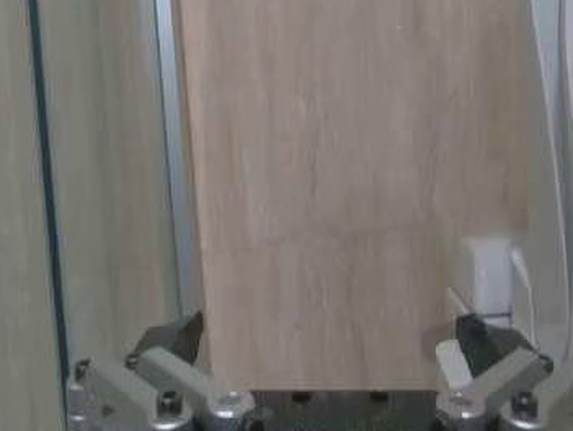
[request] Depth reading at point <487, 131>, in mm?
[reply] about 815 millimeters
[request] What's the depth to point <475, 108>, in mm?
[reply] about 813 millimeters
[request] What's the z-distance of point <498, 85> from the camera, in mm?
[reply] about 810 millimeters
